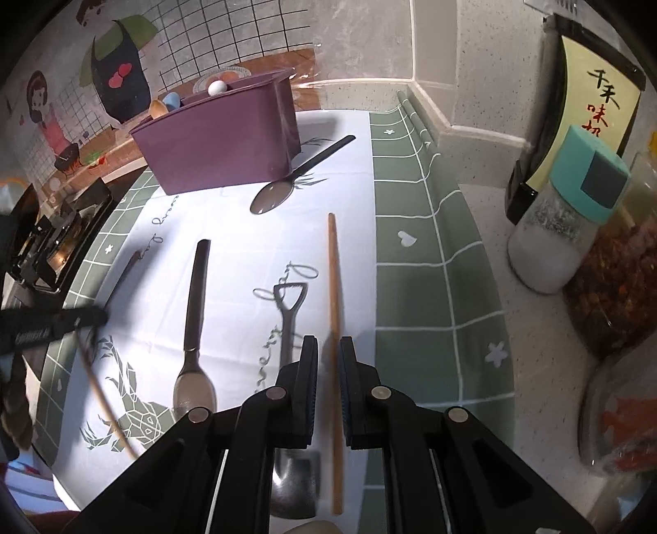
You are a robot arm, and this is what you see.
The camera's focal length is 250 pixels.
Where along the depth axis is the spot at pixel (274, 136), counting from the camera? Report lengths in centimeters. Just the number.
20.4
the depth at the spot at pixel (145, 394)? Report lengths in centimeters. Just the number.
13.6
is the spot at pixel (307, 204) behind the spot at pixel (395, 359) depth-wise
Yep.
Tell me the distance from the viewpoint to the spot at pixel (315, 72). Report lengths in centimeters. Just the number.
29.1
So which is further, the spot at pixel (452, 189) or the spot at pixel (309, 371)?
spot at pixel (452, 189)
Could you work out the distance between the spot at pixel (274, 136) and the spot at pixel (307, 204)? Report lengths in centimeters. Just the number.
7.4
